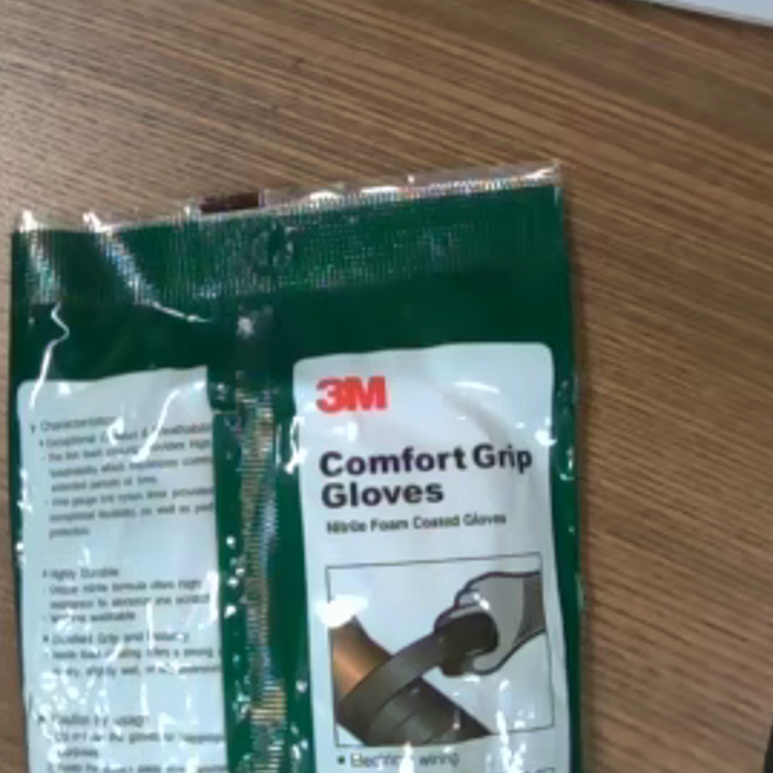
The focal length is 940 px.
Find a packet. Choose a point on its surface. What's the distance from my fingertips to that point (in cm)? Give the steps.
Where the fingertips would meet: pixel (316, 721), depth ≈ 9.5 cm
Packet: pixel (300, 581), depth ≈ 20.8 cm
Forward = object depth − fingertip depth = 20.8 − 9.5 = 11.3 cm
Right of the fingertips ≈ -0.4 cm
Down from the fingertips ≈ 1.0 cm
Straight-line distance = √(forward² + right² + down²) = √(11.3² + (-0.4)² + 1.0²) = 11.4 cm
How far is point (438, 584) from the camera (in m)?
0.205
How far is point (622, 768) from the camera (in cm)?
21.9
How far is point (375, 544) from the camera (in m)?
0.206
